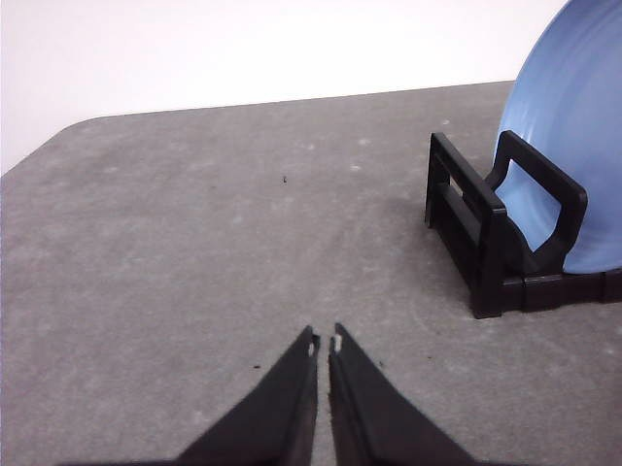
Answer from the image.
The depth of pixel [273, 449] is 2.7 in.
The depth of pixel [588, 348] is 10.1 in.
The depth of pixel [322, 442] is 8.8 in.
The depth of pixel [60, 325] is 12.2 in.
The depth of pixel [138, 110] is 28.0 in.
The depth of pixel [212, 241] is 15.1 in.
